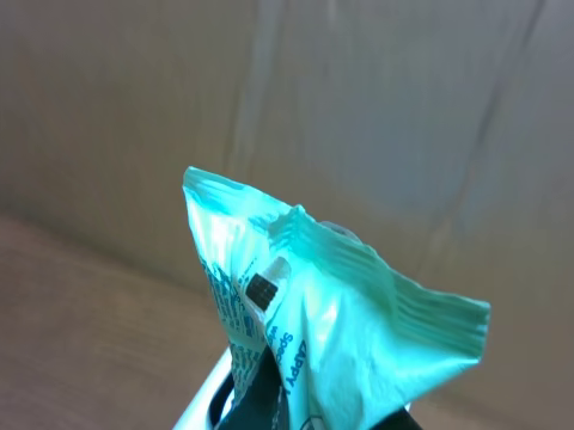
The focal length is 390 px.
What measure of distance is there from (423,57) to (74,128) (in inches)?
10.32

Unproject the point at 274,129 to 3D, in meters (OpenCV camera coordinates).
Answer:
(-0.008, -0.056, 0.254)

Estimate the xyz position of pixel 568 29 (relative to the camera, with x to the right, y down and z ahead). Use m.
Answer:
(0.138, -0.091, 0.177)

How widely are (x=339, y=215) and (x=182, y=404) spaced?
0.15m

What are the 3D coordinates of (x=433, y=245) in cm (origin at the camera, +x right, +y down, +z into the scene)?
(9.6, 2.0, 24.6)

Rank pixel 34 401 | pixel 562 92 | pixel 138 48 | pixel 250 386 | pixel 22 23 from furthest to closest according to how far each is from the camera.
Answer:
1. pixel 22 23
2. pixel 138 48
3. pixel 34 401
4. pixel 562 92
5. pixel 250 386

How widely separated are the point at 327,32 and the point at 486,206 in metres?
0.14

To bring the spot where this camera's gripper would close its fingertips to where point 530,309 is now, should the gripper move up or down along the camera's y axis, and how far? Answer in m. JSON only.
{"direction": "down", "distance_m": 0.028}

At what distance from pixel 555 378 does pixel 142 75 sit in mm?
352

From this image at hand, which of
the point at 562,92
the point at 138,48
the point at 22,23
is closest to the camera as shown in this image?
the point at 562,92

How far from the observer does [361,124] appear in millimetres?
233

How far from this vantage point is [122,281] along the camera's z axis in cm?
31.6

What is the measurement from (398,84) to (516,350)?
7.72 inches

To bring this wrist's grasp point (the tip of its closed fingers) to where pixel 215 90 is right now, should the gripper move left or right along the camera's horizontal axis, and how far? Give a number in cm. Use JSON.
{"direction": "left", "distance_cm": 5.4}

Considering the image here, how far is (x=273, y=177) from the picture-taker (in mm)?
269

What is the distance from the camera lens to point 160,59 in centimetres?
26.3

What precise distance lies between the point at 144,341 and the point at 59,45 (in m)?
0.22

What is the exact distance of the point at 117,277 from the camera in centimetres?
31.9

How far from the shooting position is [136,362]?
10.05 inches

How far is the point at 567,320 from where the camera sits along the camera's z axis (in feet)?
0.77

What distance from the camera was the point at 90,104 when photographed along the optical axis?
29.8 centimetres

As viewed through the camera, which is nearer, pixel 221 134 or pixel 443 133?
pixel 443 133

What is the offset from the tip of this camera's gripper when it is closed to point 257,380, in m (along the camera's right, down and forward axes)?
(-0.013, -0.005, -0.025)

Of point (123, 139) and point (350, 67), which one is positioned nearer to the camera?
point (350, 67)

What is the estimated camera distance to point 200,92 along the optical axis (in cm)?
26.2

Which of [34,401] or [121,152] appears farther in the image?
[121,152]

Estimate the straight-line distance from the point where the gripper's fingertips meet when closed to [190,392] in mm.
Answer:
179
